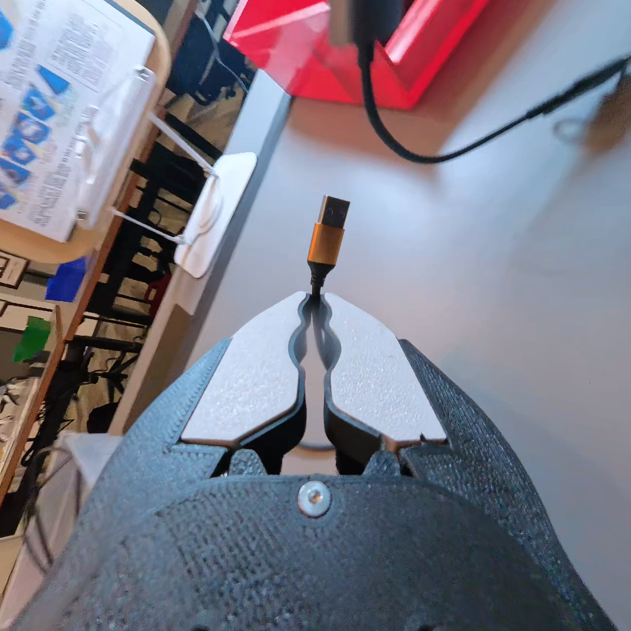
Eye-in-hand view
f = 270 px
| range to pixel <59, 436> (metres) | 0.35 |
| pixel <399, 39> distance to camera (metres) | 0.21 |
| farther from viewpoint pixel <102, 306> vs pixel <54, 266> | pixel <54, 266> |
| more remote of pixel <626, 496> and pixel <118, 220> | pixel <118, 220> |
| pixel <375, 435> z distance from camera (metres) | 0.06 |
